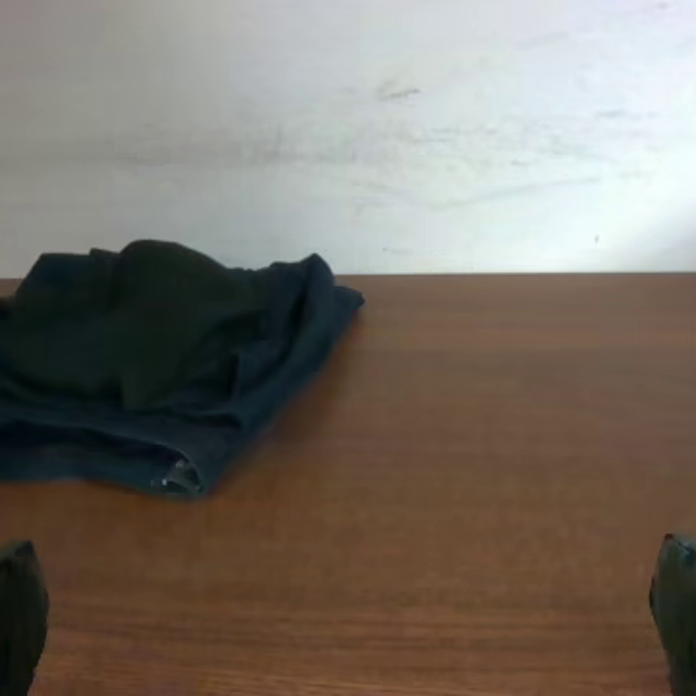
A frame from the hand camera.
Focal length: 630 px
Query: How far is the navy garment @ <35, 434> from the end of the gripper fingers? A rough figure will do.
Result: Roughly 355mm.
